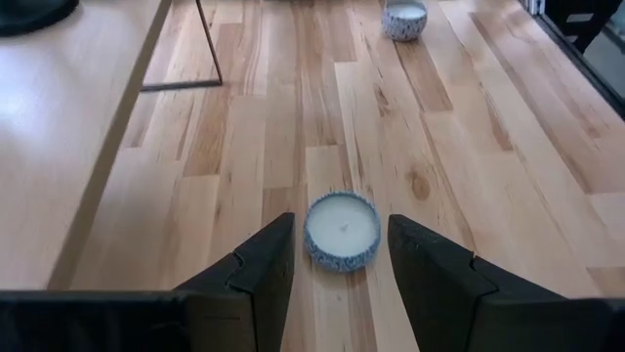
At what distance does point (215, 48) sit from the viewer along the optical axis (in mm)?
452

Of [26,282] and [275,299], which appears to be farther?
[26,282]

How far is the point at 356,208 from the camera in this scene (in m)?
0.27

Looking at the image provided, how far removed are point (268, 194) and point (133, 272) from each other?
13.3cm

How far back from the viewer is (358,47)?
0.45m

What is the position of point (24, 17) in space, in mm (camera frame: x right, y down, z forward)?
(-192, -107, 208)

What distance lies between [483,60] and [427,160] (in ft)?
0.68

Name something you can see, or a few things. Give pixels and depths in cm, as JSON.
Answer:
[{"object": "white candle", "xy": [342, 227], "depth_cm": 25.8}]

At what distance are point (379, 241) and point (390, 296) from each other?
0.146ft

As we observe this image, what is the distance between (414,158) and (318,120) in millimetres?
115

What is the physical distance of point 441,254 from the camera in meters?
0.07

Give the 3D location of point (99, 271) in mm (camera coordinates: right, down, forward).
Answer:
(-183, 78, 266)

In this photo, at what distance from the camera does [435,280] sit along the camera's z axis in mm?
74

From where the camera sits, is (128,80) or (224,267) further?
(128,80)

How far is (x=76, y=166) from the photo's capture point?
146 millimetres

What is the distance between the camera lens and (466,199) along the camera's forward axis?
0.30 metres

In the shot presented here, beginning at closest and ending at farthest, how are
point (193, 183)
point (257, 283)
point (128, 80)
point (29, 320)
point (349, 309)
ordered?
point (29, 320), point (257, 283), point (128, 80), point (349, 309), point (193, 183)

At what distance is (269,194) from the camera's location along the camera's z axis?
309mm
